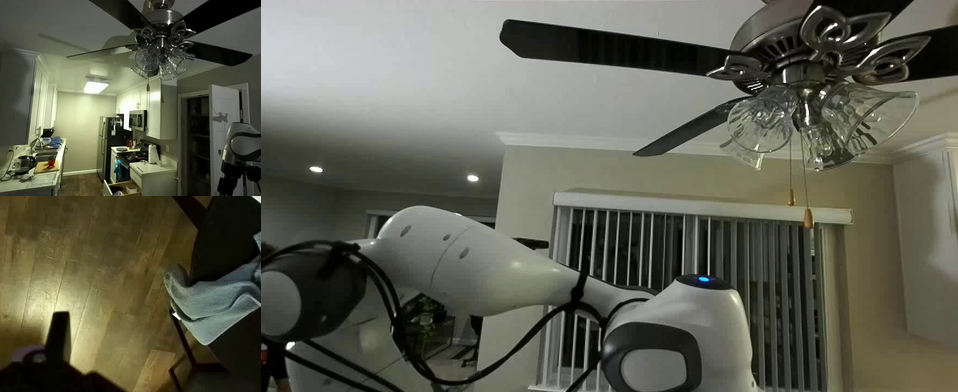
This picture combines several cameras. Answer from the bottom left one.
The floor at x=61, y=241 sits 1.45 m from the camera.
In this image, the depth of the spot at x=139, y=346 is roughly 1.81 m.
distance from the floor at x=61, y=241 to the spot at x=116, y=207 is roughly 0.27 m
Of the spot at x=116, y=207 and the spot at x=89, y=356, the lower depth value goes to the spot at x=116, y=207.
